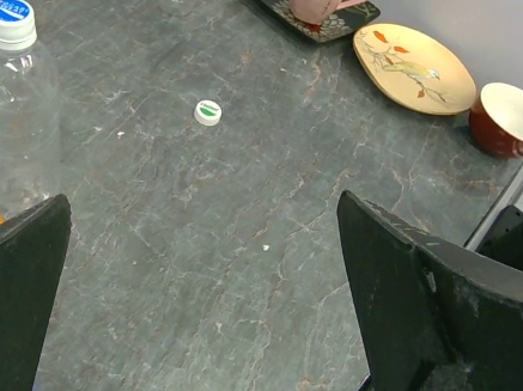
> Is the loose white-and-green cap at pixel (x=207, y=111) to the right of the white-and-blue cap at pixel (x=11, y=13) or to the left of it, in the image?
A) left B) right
B
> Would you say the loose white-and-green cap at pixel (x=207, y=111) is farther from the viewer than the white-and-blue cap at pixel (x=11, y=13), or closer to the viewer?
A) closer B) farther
B
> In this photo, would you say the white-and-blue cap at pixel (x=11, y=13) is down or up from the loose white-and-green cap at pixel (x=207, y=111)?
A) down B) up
B
